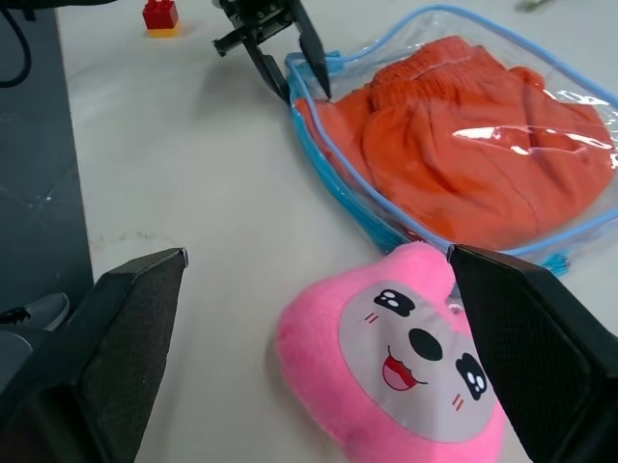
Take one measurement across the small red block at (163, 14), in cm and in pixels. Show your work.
True size ~ 3.4 cm
Opposite edges: (143, 14), (177, 14)
Size in pixels = 177 - 143 = 34 px
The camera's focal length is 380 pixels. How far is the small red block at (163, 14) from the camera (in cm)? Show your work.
Distance from the camera = focal length * true size / size in pixels = 380 * 3.4 / 34 = 38.0 cm
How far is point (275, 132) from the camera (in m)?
0.300
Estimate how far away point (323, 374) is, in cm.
14.0
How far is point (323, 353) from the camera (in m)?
0.143
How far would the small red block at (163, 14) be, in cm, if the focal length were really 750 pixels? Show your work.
Distance from the camera = focal length * true size / size in pixels = 750 * 3.4 / 34 = 75.0 cm
